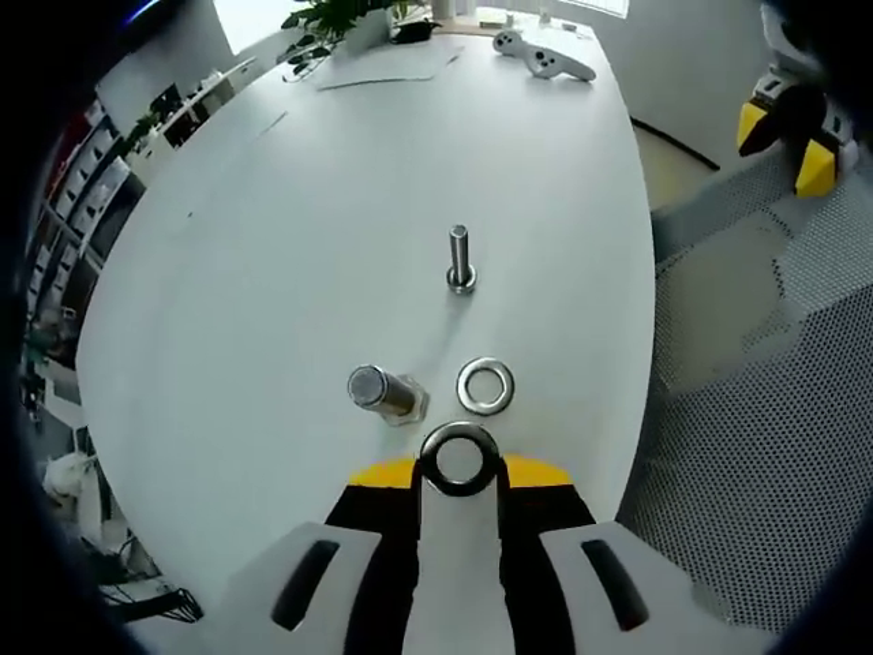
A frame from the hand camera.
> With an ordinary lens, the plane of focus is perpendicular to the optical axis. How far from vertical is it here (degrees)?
69
